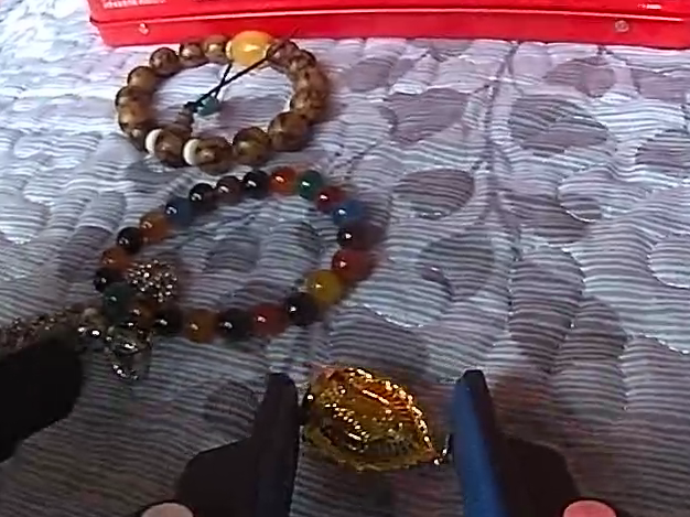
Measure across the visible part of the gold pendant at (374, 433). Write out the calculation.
Physical span ≈ 1.9 cm
Edge pixels: (371, 472), (379, 373)
Span in pixels = √((379 - 371)² + (472 - 373)²) = 99 px
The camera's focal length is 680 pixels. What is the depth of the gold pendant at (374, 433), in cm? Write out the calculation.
Depth = focal length × physical span / span in pixels = 680 × 1.9 / 99 = 13.1 cm
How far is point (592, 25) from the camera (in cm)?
20.7
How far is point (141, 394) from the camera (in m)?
0.15
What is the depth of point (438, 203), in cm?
17.4
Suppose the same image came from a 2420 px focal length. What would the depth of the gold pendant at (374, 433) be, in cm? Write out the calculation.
Depth = focal length × physical span / span in pixels = 2420 × 1.9 / 99 = 46.4 cm
